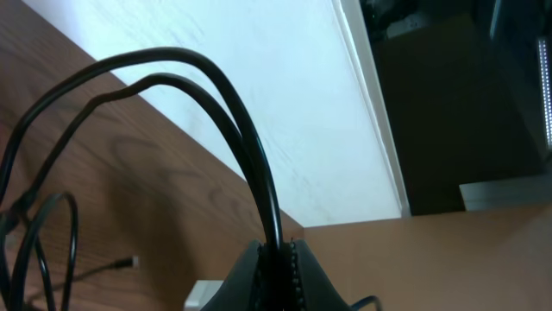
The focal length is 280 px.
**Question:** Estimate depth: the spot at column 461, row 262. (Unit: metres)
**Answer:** Looks like 0.819 m.

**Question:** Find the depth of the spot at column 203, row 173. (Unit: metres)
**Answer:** The depth is 0.609 m.

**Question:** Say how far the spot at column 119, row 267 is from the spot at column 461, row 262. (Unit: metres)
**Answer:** Best guess: 0.888 m.

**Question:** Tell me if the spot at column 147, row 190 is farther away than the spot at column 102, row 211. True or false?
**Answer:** true

